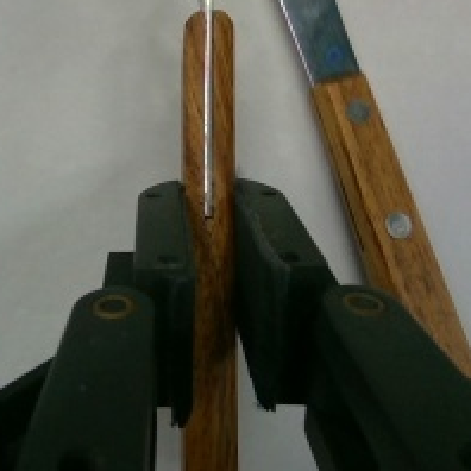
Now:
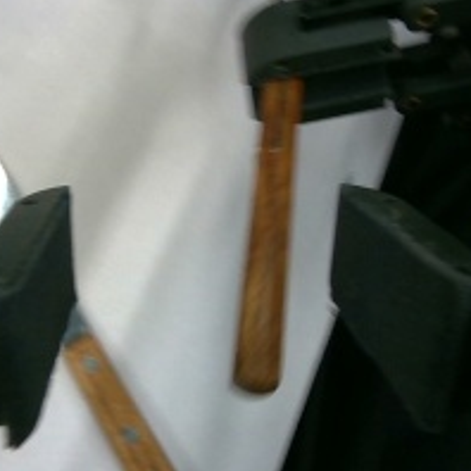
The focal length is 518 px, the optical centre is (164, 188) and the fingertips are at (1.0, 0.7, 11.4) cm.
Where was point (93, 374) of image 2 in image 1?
[359, 125]
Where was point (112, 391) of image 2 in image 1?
[382, 156]
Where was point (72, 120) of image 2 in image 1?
out of view
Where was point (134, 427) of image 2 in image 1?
[405, 214]
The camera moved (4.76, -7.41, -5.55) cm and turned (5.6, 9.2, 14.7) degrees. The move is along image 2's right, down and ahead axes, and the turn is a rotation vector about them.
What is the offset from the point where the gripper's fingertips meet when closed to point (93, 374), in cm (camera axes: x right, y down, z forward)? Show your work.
Same point in image 1: (359, 125)
Lens distortion: small
Without the rotation = (359, 125) rotated by (-5.6, -9.2, -14.7) degrees = (253, 143)
Parallax in y = 143 - 374 = -231 px
Pixels from centre = 143 - 188 = -45 px
Depth = (focal length × move down - pixels from centre × move ahead) / parallax = (518 × (-7.41) - (-45) × (-5.55)) / (-231) = (-3838.38 - 249.75) / (-231) = -4088.13 / (-231) = 17.7 cm
Right of the camera = (x - centre x) × depth / focal length = (93 - 164) × 17.7 / 518 = -2.4 cm
Down from the camera = (y - centre y) × depth / focal length = (374 - 188) × 17.7 / 518 = 6.4 cm
Offset = (right, down, depth) - fingertips = (-2.4, 6.4, 17.7) - (1.0, 0.7, 11.4) = (-3.4, 5.7, 6.3) cm
Between the fingers? no
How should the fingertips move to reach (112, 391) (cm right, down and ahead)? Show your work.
Same point in image 1: (382, 156)
Lens distortion: small
Without the rotation = (382, 156) rotated by (-5.6, -9.2, -14.7) degrees = (282, 166)
Parallax in y = 166 - 391 = -225 px
Pixels from centre = 166 - 188 = -22 px
Depth = (focal length × move down - pixels from centre × move ahead) / parallax = (518 × (-7.41) - (-22) × (-5.55)) / (-225) = (-3838.38 - 122.1) / (-225) = -3960.48 / (-225) = 17.6 cm
Right of the camera = (x - centre x) × depth / focal length = (112 - 164) × 17.6 / 518 = -1.8 cm
Down from the camera = (y - centre y) × depth / focal length = (391 - 188) × 17.6 / 518 = 6.9 cm
Offset = (right, down, depth) - fingertips = (-1.8, 6.9, 17.6) - (1.0, 0.7, 11.4) = (-2.8, 6.2, 6.2) cm
Between the fingers? no
